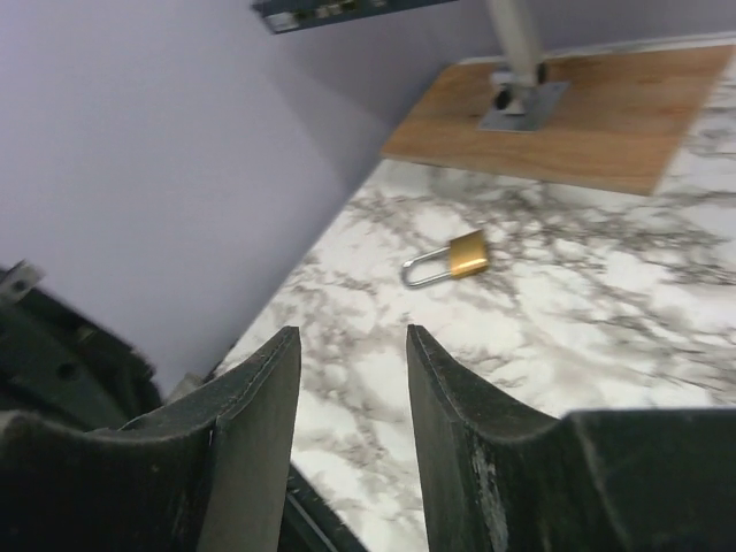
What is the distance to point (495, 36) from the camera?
0.75 m

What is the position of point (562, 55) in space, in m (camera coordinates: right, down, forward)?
(0.291, -0.338, 0.678)

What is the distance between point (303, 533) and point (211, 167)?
0.49 metres

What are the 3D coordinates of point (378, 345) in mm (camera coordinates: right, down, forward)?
(10, 82, 554)

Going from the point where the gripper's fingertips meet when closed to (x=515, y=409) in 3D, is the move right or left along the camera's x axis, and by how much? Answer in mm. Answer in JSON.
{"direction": "right", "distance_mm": 31}

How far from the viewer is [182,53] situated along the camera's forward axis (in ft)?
1.91

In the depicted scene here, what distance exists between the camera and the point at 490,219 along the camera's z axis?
0.57m

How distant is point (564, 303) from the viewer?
456mm

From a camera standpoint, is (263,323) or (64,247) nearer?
(64,247)

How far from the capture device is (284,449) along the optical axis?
0.11 m

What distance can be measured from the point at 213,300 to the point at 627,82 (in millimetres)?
657

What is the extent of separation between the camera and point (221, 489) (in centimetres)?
6.6

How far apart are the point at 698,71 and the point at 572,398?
41.2 cm

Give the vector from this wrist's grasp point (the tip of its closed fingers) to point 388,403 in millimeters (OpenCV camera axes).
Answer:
(25, 118, 351)

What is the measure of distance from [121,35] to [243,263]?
1.129 feet

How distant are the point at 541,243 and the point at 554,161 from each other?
0.12 metres

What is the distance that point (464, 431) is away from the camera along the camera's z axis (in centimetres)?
6.5

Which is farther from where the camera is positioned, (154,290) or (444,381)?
(154,290)

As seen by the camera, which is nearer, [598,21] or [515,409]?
[515,409]

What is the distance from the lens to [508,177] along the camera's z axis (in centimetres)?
59.7

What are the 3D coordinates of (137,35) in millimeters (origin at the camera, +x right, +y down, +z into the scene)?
(-286, -297, 545)

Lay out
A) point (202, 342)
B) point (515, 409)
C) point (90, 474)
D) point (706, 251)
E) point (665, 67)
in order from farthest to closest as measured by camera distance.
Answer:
point (202, 342)
point (665, 67)
point (706, 251)
point (515, 409)
point (90, 474)

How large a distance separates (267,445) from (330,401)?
0.46 m

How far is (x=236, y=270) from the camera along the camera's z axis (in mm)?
725

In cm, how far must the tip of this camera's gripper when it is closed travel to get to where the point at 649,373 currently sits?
33.9

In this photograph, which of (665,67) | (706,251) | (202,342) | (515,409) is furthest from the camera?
(202,342)

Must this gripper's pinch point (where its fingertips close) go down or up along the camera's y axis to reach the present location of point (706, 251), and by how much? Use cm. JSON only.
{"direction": "up", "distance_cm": 4.5}
